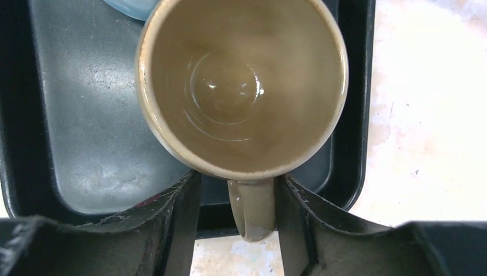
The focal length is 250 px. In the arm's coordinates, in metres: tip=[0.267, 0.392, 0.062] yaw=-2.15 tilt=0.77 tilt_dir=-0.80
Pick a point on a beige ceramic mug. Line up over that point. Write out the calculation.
Beige ceramic mug: pixel (242, 61)
Spot straight below the gripper: (237, 173)
Error right in the picture ≈ 0.006 m
Error up in the picture ≈ 0.068 m
Picture right, in the arm's axes = (cos(yaw), sin(yaw)) = (cos(-2.15), sin(-2.15)) = (-0.547, -0.837)
Picture up, in the arm's axes = (-sin(yaw), cos(yaw)) = (0.837, -0.547)
Move = error right × picture right + error up × picture up = 0.006 × (-0.547, -0.837) + 0.068 × (0.837, -0.547) = (0.054, -0.042) m
Target = tip + move = (0.267, 0.392) + (0.054, -0.042) = (0.321, 0.350) m
Distance to move = √(0.054² + (-0.042)²) = 0.068 m
Lined up before the move (within 0.02 m)? 0.068 ≥ 0.02, so no
